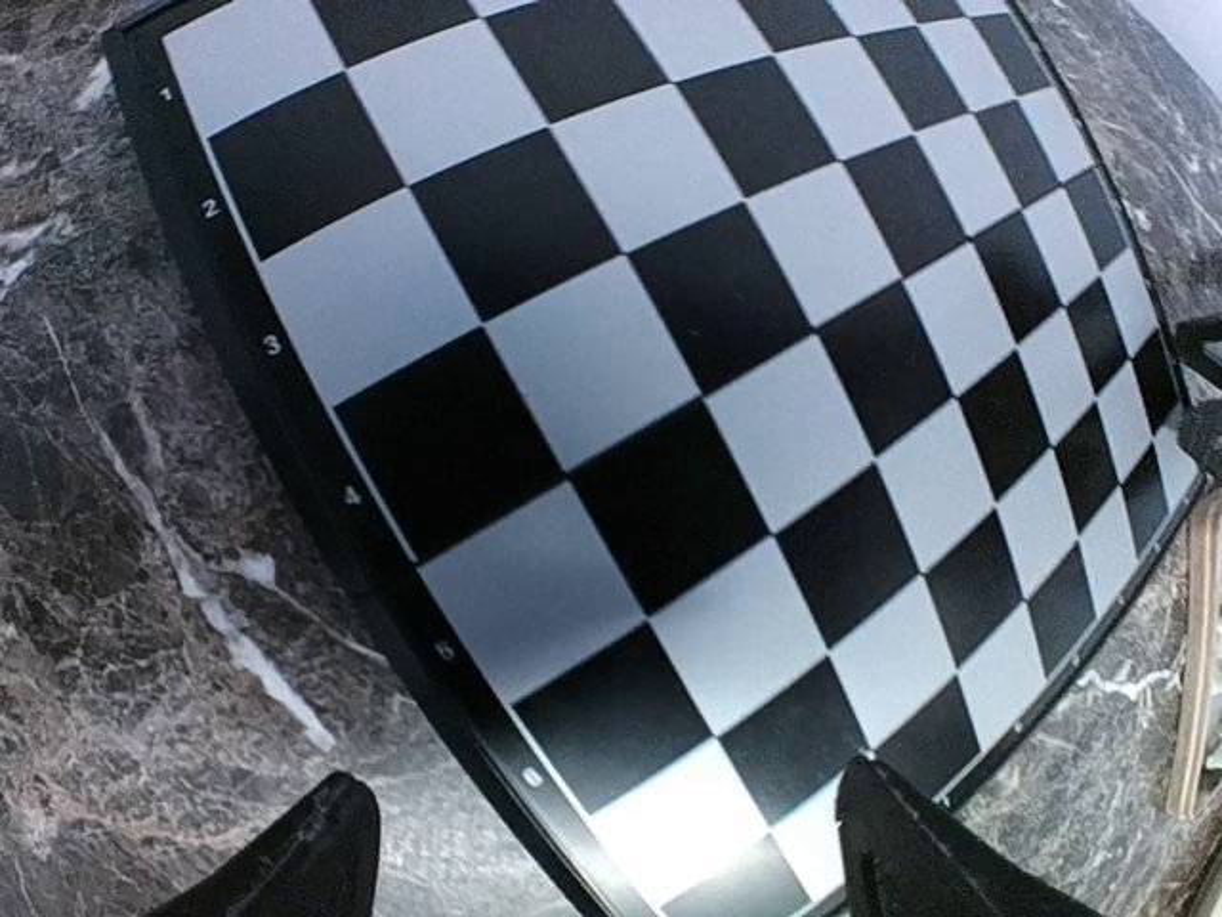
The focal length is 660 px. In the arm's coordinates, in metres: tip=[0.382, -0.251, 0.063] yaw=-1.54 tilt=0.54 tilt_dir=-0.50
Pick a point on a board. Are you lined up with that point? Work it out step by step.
Board: at (697, 362)
Going straight down, the gripper lands at: (564, 742)
Error right in the picture ≈ 0.028 m
Error up in the picture ≈ 0.075 m
Picture right, in the arm's axes = (cos(yaw), sin(yaw)) = (cos(-1.54), sin(-1.54)) = (0.031, -1.000)
Picture up, in the arm's axes = (-sin(yaw), cos(yaw)) = (1.000, 0.031)
Move = error right * picture right + error up * picture up = 0.028 * (0.031, -1.000) + 0.075 * (1.000, 0.031) = (0.076, -0.026) m
Target = tip + move = (0.382, -0.251) + (0.076, -0.026) = (0.458, -0.277) m
Distance to move = sqrt(0.076^2 + (-0.026)^2) = 0.080 m
Lined up (within 0.02 m)? 0.080 >= 0.02, so no
